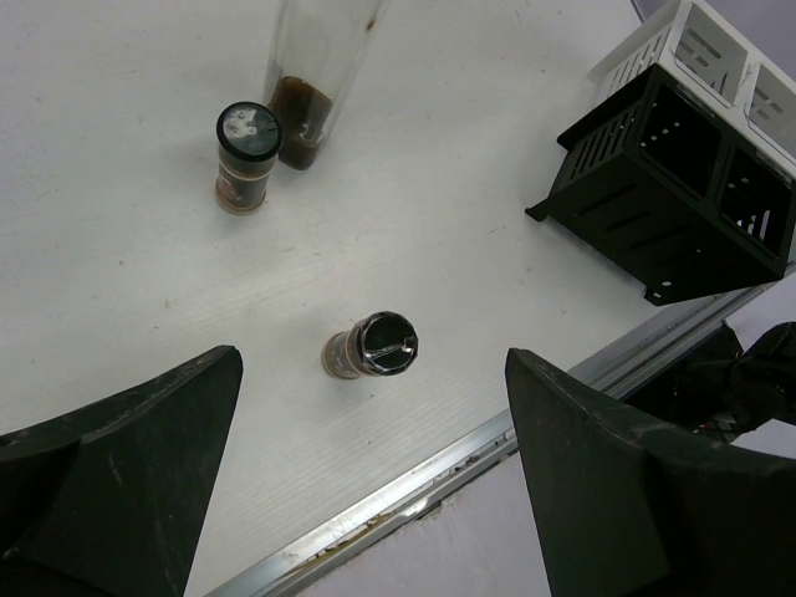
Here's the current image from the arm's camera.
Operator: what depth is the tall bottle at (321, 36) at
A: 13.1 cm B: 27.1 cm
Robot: B
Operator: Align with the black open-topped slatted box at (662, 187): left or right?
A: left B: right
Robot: B
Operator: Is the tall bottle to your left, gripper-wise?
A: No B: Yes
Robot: B
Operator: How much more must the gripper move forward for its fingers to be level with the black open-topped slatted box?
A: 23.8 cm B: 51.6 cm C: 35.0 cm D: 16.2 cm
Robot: A
